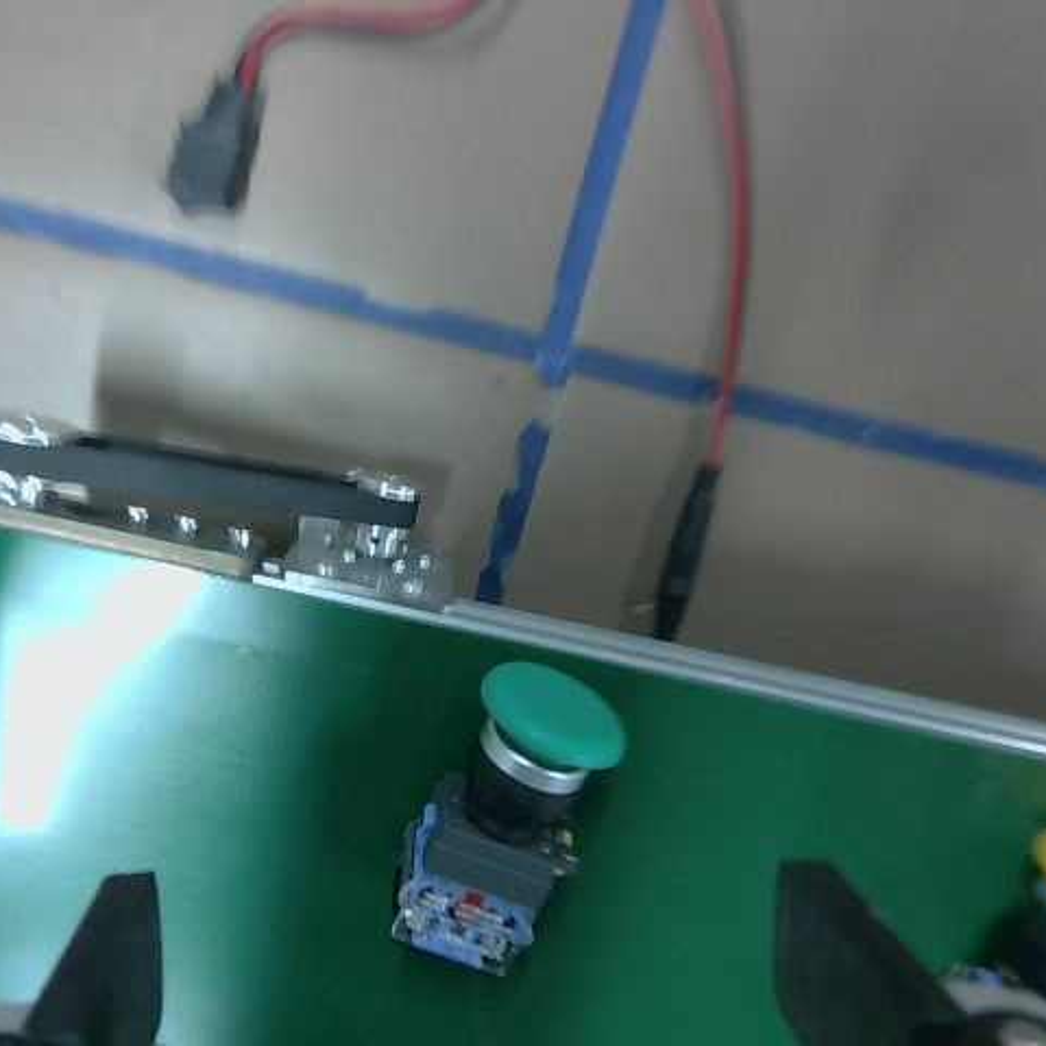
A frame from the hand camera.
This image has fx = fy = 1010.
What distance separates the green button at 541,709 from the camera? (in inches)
Its depth is about 10.0 in.
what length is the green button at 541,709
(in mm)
Roughly 38 mm at its longest.
